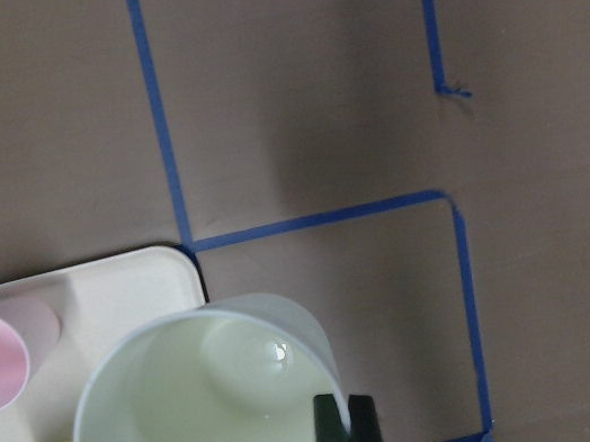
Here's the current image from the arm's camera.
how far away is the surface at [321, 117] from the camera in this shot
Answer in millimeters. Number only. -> 449
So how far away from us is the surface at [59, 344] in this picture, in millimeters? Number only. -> 459
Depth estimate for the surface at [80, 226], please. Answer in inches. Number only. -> 17.7
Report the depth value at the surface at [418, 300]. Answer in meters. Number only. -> 0.472
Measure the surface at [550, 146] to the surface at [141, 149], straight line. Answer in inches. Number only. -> 14.0
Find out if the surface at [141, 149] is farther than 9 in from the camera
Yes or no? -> Yes.
